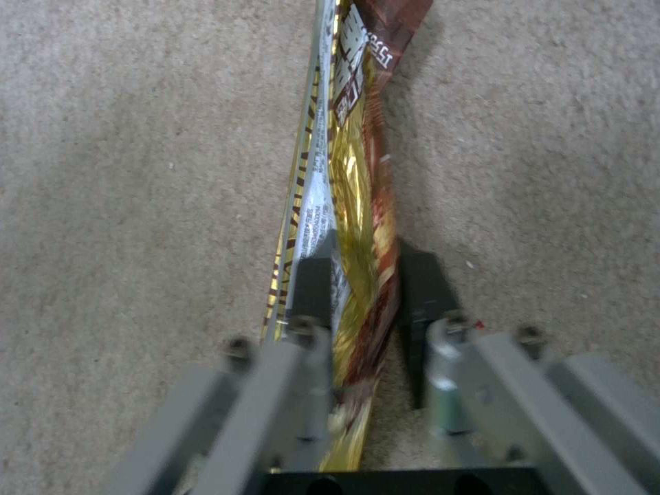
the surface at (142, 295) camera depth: 0.167 m
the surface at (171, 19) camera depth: 0.187 m
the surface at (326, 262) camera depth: 0.112 m
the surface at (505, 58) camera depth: 0.128 m
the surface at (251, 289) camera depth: 0.150 m
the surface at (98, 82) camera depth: 0.199 m
